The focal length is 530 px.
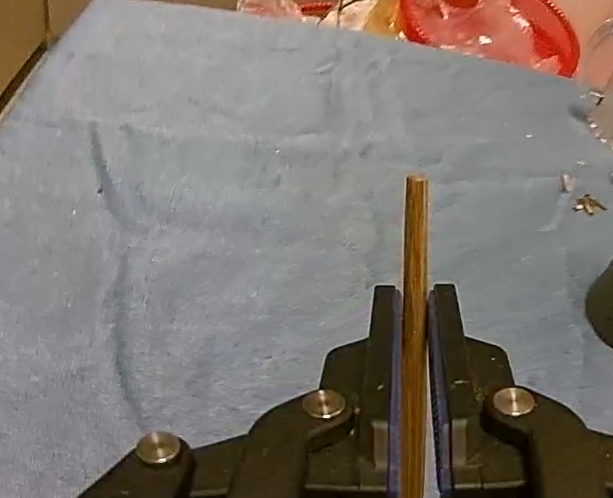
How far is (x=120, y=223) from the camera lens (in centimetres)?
34.8

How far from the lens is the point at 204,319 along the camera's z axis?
0.316 m

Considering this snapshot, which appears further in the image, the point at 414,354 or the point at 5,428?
the point at 5,428

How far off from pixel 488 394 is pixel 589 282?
1.183 ft

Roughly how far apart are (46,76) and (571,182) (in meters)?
0.511

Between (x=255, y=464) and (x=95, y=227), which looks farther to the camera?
(x=95, y=227)

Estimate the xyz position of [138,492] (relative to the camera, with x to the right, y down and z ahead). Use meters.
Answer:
(-0.025, 0.036, 0.068)

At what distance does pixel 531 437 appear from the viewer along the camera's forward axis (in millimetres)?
69

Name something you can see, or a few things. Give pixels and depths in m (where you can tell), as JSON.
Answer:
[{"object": "red basket", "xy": [493, 15], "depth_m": 0.734}, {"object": "blue towel", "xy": [149, 221], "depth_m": 0.355}, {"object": "wooden chopstick", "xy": [413, 246]}]

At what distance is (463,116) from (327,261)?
24.5 cm

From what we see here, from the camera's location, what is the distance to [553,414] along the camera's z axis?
0.073 m

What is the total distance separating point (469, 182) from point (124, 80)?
0.324 metres

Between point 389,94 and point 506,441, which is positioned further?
point 389,94

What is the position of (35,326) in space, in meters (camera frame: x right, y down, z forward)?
(-0.165, 0.052, 0.288)

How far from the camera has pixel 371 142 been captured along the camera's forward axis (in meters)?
0.447

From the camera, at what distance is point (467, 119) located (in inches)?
19.48

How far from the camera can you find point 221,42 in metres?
0.509

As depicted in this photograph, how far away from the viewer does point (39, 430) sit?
0.251 meters
